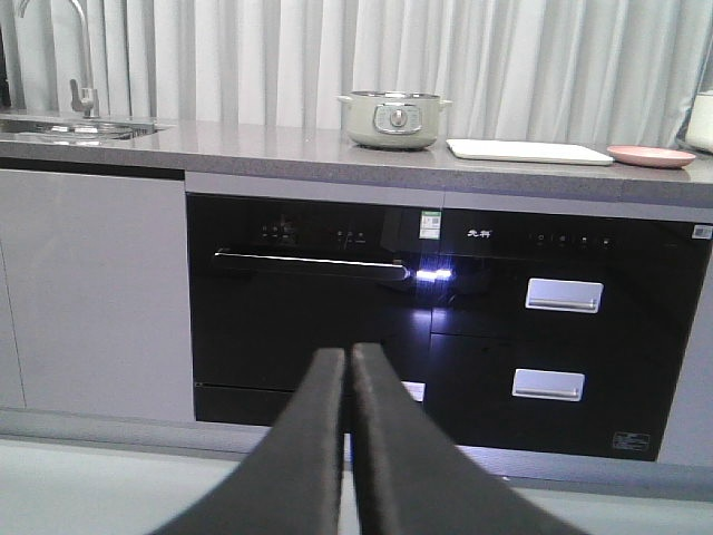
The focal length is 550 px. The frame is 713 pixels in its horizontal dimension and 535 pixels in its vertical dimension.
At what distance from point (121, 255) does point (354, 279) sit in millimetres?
554

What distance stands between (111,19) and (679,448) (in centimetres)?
201.9

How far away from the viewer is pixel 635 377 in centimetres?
133.4

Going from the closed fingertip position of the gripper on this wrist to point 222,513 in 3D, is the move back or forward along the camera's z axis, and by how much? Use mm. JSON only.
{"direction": "back", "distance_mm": 58}

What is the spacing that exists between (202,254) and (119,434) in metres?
0.590

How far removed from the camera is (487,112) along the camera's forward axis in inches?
70.13

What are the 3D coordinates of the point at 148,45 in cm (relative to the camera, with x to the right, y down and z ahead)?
(-63.4, -65.2, 181.3)

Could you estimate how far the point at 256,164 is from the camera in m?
1.226

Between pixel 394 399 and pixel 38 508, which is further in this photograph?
pixel 38 508

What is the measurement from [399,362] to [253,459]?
1.328m

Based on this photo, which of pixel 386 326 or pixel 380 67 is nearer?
pixel 386 326

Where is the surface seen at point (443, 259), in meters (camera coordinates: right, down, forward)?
(0.231, 0.032, 1.274)

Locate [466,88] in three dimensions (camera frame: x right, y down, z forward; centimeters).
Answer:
(38.9, -49.8, 176.4)

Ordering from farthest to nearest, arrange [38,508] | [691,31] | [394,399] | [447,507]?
1. [691,31]
2. [38,508]
3. [394,399]
4. [447,507]

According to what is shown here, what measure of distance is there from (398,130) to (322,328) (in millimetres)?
519

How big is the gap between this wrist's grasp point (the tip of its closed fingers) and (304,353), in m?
1.280

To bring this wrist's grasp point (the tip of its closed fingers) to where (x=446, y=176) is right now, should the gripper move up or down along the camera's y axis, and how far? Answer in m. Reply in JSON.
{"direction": "up", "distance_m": 0.179}

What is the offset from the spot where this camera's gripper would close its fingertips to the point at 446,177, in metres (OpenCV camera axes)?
(0.222, -0.177, 1.081)

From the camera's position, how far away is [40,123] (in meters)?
1.532

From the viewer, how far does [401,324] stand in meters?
1.333

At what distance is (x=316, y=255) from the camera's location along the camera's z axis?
129.4cm

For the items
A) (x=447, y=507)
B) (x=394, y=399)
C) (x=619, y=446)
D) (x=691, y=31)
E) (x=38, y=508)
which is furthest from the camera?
(x=691, y=31)

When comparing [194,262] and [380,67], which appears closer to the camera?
[194,262]

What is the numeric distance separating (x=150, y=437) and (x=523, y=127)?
1430mm

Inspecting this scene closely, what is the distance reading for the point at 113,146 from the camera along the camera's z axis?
126.4cm

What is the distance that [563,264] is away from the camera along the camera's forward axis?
4.129 feet

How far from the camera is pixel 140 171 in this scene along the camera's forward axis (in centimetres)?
125.5
